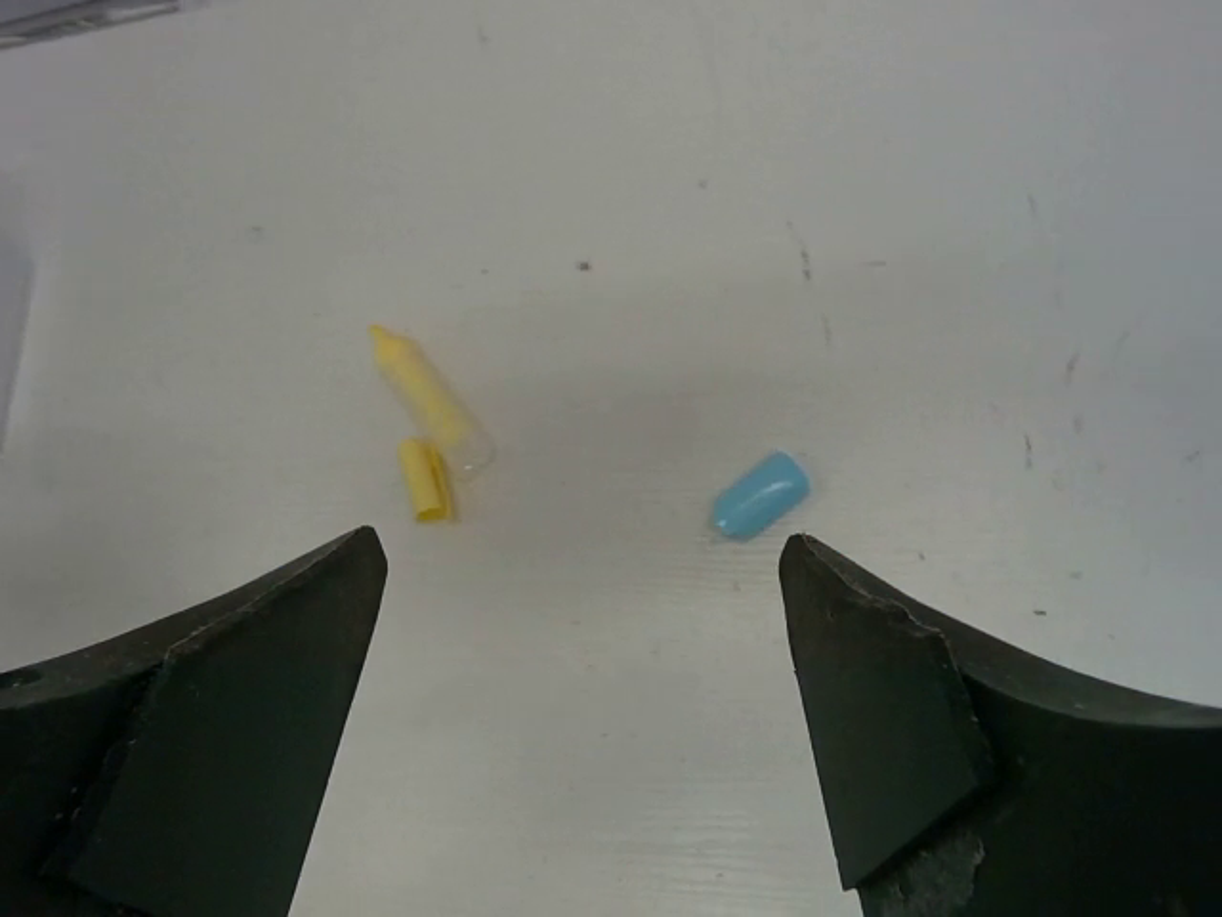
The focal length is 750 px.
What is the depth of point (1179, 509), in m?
0.309
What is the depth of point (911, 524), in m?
0.332
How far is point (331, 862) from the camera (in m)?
0.361
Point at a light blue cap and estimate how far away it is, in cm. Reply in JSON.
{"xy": [758, 495], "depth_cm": 33.4}
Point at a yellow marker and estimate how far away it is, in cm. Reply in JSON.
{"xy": [428, 398], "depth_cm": 38.2}
